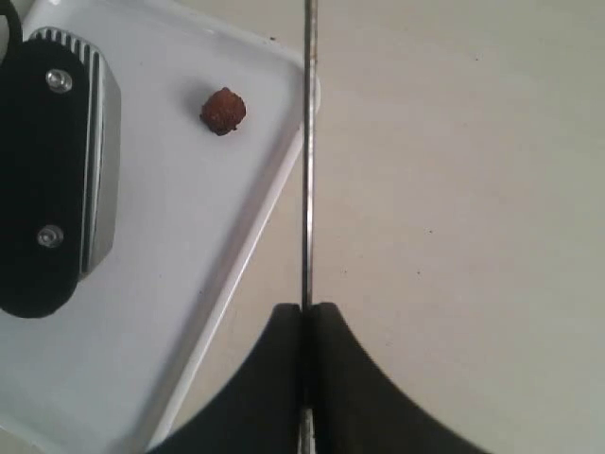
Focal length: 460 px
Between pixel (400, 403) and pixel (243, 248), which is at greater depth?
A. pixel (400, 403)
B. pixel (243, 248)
B.
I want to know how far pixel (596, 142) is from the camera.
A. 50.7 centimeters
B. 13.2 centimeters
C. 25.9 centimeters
C.
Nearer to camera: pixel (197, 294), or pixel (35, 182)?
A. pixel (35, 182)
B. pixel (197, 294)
A.
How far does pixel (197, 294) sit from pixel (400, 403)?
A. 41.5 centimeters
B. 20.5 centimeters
B.
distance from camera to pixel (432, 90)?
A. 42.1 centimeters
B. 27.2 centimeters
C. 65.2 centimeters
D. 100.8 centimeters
B.
